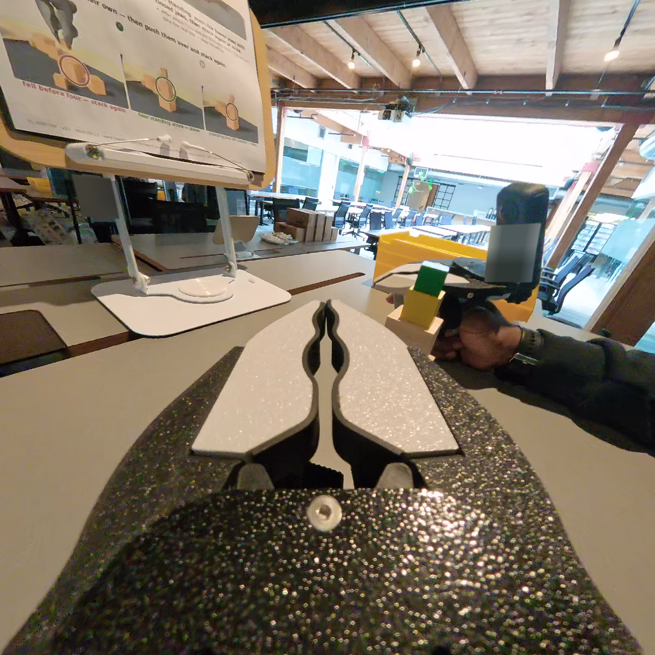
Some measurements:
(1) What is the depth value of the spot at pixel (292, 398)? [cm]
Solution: 7.8 centimeters
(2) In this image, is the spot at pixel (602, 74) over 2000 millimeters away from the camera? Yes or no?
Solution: yes
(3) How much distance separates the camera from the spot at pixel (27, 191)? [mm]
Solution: 2650 millimeters
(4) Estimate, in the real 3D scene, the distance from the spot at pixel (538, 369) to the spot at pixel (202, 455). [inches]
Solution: 14.3 inches
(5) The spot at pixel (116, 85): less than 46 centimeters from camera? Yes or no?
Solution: yes
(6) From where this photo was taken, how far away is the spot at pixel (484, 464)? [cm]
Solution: 6.2 centimeters
